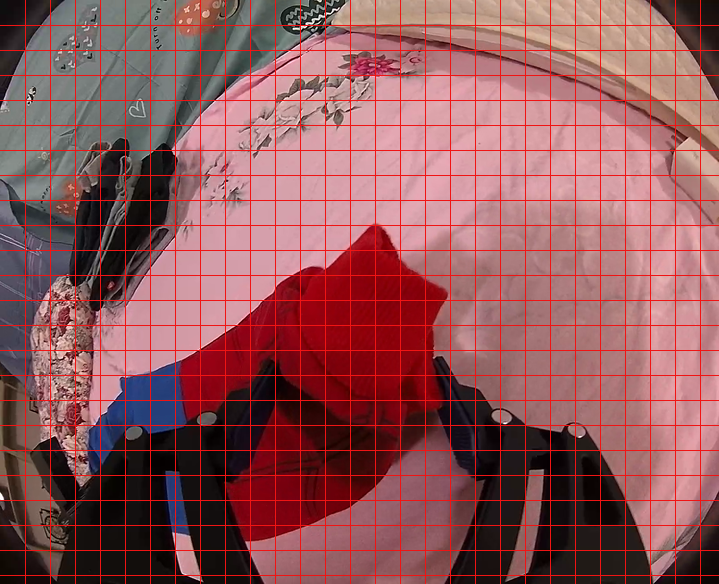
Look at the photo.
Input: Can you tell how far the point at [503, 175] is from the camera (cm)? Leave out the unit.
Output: 14.9
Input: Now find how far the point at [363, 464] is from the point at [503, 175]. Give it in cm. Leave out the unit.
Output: 18.1
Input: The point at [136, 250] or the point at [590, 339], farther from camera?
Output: point at [136, 250]
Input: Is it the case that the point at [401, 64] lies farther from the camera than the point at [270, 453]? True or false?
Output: True.
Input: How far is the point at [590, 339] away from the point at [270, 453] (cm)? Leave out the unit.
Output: 16.4
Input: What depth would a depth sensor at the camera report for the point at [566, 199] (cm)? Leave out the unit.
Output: 12.1
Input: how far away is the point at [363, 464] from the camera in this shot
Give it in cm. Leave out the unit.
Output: 10.4
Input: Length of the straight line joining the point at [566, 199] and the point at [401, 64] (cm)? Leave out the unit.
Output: 29.3
